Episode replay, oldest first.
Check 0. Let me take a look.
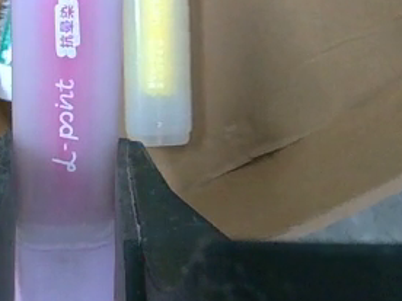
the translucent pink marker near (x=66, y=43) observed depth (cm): 12.4
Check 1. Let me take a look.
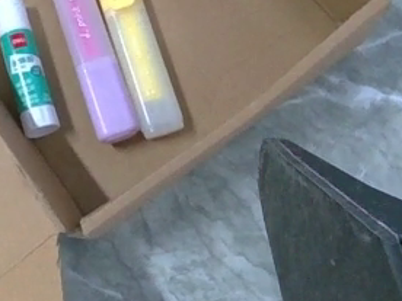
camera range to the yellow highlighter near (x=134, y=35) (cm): 34.3
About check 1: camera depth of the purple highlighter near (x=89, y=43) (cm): 34.0
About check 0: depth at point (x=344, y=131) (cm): 23.2
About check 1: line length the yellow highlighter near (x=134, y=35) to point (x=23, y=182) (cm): 10.8
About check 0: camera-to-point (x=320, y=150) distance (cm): 22.5
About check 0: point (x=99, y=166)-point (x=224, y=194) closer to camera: point (x=99, y=166)
